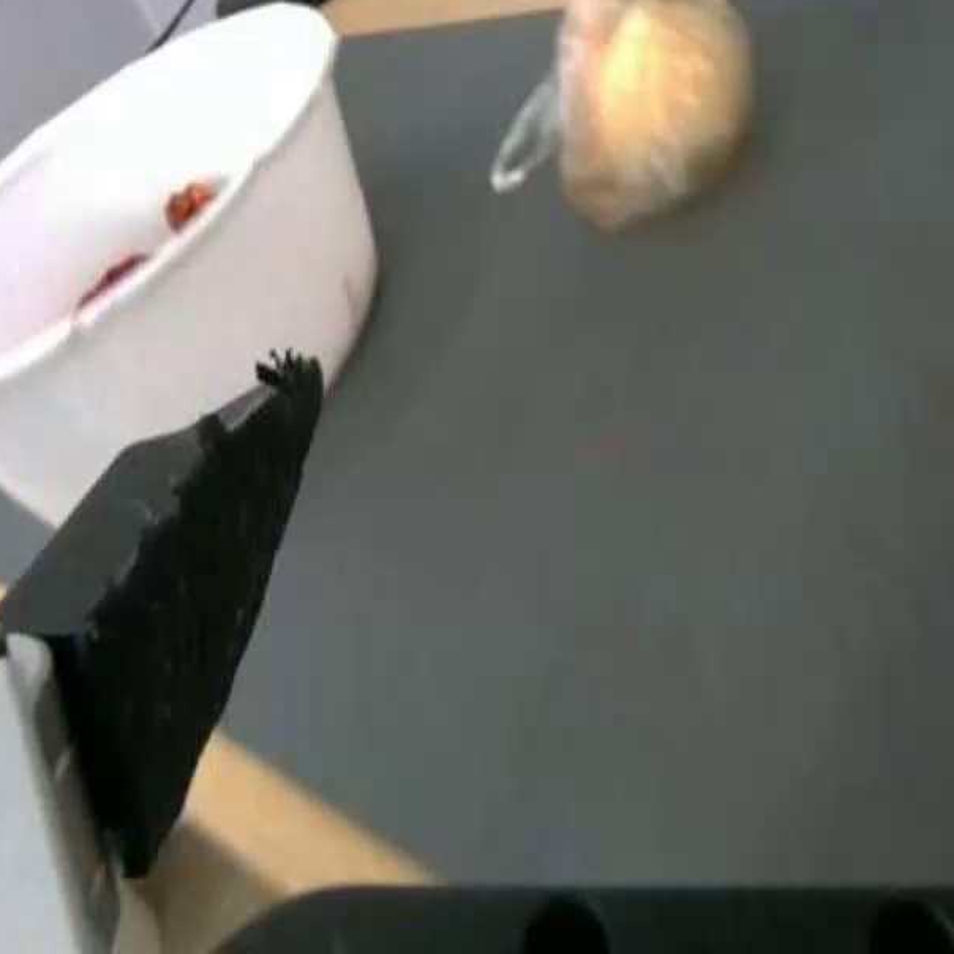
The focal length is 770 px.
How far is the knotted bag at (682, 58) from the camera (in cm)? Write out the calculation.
True size: about 8.9 cm
Opposite edges: (566, 7), (752, 89)
Apparent size = sqrt((752 - 566)^2 + (89 - 7)^2) = 203 px
Distance = focal length * true size / apparent size = 770 * 8.9 / 203 = 33.8 cm
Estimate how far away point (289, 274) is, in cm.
32.8
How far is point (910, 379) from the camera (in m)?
0.264
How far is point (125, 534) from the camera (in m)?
0.082
